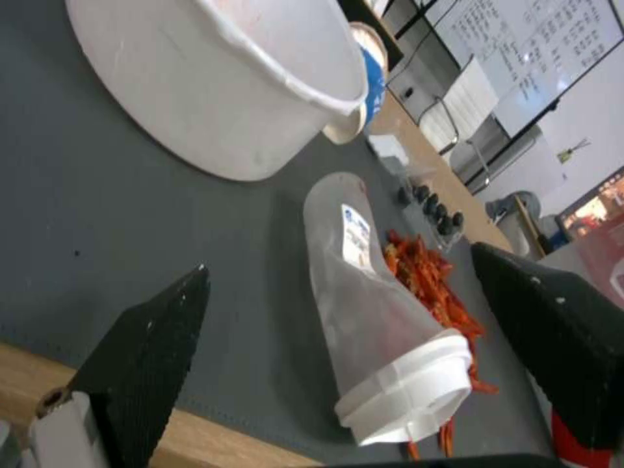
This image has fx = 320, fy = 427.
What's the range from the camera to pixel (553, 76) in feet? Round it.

8

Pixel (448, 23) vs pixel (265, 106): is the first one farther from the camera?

yes

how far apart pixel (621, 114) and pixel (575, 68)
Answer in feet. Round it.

2

